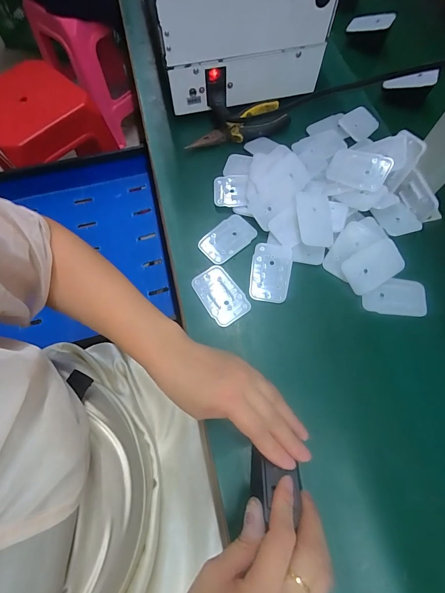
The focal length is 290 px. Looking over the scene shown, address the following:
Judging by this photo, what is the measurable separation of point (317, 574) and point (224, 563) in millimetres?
63

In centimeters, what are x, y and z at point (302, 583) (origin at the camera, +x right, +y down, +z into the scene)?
(5.1, 18.3, 18.7)

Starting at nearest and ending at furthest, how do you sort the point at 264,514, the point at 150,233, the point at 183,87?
the point at 264,514 → the point at 183,87 → the point at 150,233

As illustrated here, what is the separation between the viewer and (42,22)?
41.59 inches

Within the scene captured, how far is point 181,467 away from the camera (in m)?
0.41

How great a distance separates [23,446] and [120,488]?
0.14 meters

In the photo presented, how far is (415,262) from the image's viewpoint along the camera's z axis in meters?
0.34

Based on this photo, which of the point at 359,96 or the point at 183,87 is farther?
the point at 359,96

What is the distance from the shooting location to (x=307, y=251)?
347 millimetres

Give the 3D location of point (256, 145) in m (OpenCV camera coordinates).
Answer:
(0.048, -0.215, 0.417)

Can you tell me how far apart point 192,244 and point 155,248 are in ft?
1.12

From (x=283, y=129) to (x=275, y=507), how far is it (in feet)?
1.51

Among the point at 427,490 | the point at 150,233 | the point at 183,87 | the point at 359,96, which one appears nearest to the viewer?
the point at 427,490

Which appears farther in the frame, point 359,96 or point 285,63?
point 359,96

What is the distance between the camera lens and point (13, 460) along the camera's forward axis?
0.17 m

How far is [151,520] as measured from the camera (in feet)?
1.15

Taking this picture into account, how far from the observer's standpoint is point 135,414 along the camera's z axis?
1.283 feet

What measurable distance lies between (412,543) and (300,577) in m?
0.14

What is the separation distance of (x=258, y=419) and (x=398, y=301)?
212 mm

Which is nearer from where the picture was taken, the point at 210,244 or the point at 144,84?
the point at 210,244

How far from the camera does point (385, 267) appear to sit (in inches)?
13.11

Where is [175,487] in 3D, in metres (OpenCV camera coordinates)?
(-0.064, 0.263, 0.405)

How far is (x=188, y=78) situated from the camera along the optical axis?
0.38m
